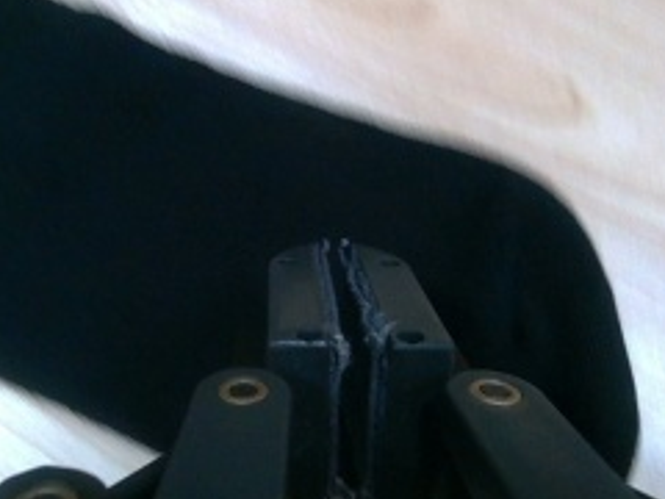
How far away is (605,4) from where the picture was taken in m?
0.155

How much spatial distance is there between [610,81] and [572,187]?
0.098ft

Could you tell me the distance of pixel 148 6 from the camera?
0.452 feet

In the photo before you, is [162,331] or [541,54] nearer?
[162,331]

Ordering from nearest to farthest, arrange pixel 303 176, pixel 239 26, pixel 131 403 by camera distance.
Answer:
pixel 131 403 < pixel 303 176 < pixel 239 26

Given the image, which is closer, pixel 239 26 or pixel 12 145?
pixel 12 145

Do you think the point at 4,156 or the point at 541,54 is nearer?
the point at 4,156

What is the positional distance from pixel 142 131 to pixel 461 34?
0.080 metres

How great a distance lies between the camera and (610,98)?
0.147 meters

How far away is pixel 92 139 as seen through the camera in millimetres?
109

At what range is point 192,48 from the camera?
136mm

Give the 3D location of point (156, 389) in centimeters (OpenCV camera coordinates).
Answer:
(-2.8, 2.2, 9.3)

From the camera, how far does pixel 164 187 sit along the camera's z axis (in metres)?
0.107

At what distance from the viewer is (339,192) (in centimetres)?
11.2

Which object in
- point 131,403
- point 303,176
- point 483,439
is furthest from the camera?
point 303,176

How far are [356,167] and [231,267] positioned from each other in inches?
1.22

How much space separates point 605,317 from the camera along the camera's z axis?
0.380 feet

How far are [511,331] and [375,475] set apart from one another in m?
0.039

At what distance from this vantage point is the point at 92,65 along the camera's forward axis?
11.6cm

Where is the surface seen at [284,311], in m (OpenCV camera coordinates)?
(-0.007, 0.009, 0.083)

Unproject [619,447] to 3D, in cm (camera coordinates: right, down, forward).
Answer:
(5.1, 3.6, 11.2)

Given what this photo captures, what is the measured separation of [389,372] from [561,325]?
4.5 centimetres

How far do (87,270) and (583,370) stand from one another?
3.34 inches
